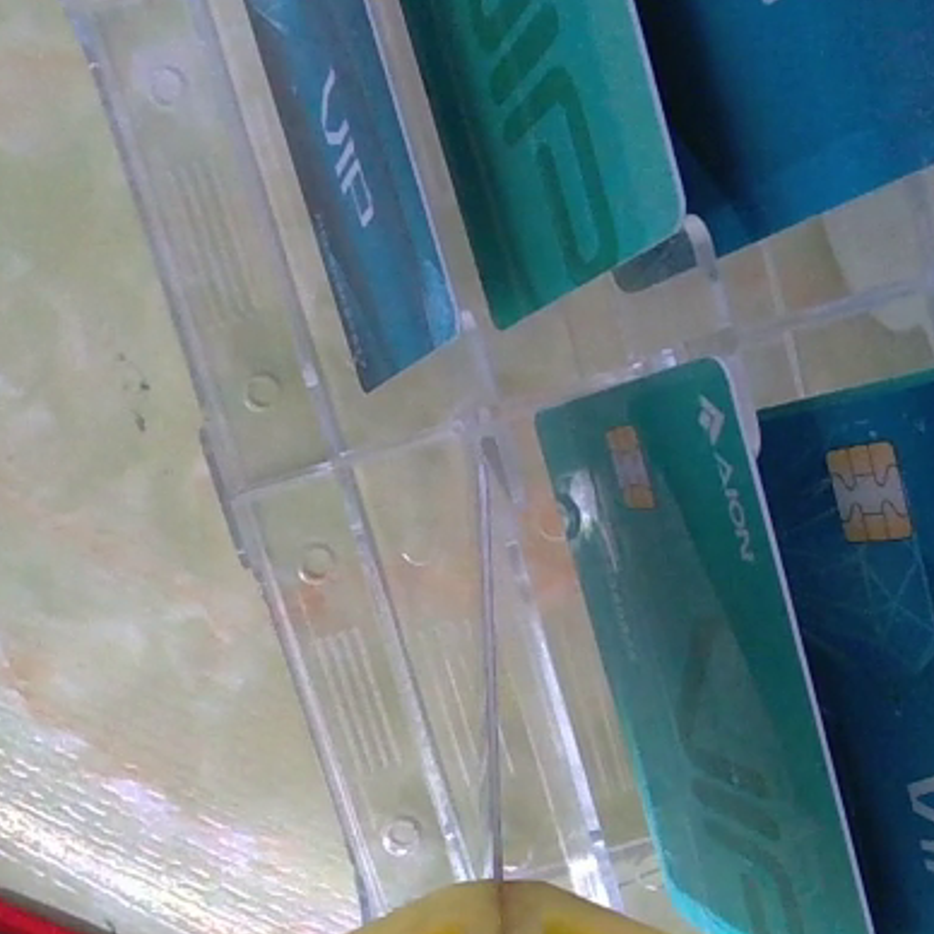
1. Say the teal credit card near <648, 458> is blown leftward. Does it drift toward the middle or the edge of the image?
the middle
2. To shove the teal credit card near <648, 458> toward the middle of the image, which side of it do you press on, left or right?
right
